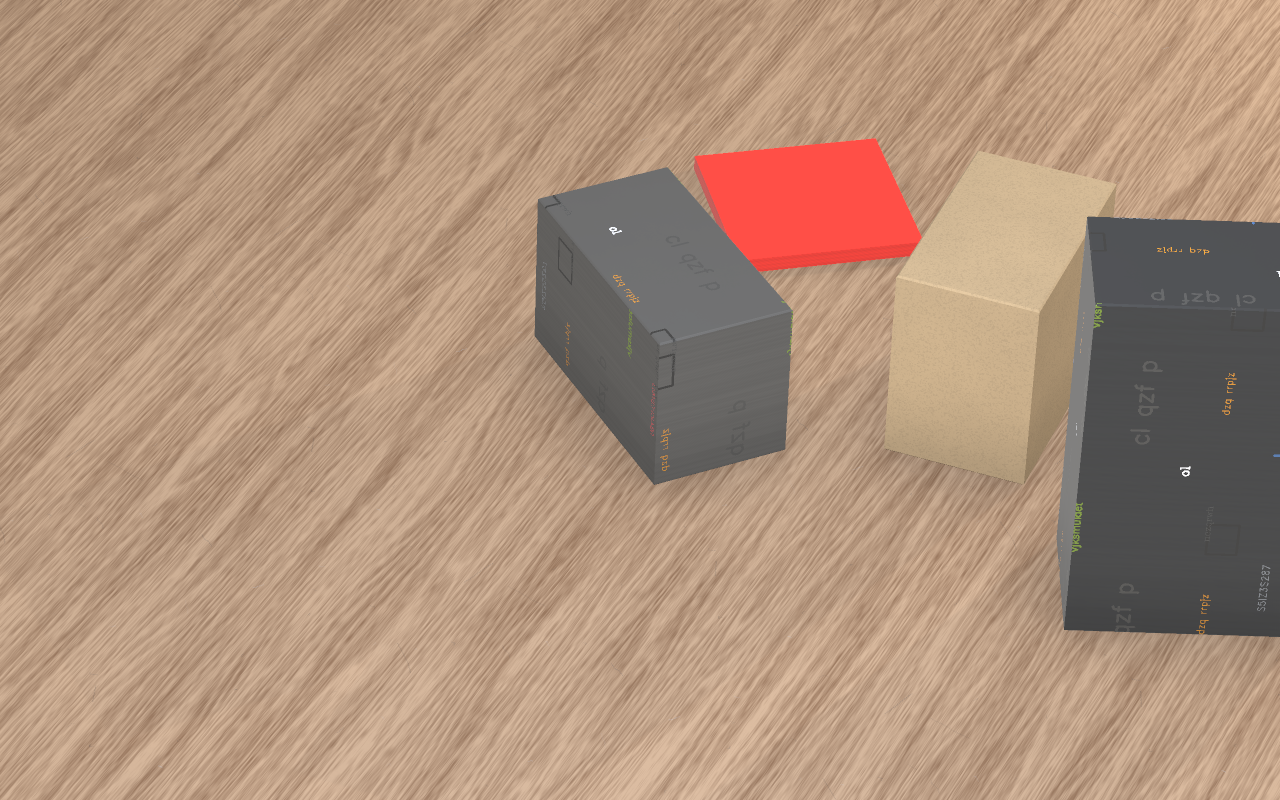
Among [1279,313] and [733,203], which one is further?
[733,203]

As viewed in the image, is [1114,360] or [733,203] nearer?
[1114,360]

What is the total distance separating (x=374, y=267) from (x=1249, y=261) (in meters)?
0.465

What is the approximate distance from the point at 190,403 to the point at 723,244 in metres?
0.249

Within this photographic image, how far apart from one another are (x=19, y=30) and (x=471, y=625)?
518 millimetres

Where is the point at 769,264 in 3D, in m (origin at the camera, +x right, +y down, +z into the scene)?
(0.060, -0.063, 2.529)

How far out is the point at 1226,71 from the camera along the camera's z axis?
2.684 m

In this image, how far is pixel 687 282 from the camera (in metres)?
2.387

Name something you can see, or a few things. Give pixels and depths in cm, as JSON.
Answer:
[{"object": "tile", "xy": [809, 204], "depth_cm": 256.4}]

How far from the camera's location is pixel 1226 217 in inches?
101.55

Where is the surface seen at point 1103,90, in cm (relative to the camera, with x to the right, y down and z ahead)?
(22.7, -15.2, 266.6)

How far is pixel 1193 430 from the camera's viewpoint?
225.6 centimetres

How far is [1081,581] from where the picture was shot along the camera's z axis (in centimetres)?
230.3

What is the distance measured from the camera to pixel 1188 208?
8.479 ft

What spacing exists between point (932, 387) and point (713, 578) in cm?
13.6

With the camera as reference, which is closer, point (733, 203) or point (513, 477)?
point (513, 477)

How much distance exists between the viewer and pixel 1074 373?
230.8 cm

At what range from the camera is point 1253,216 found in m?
2.581
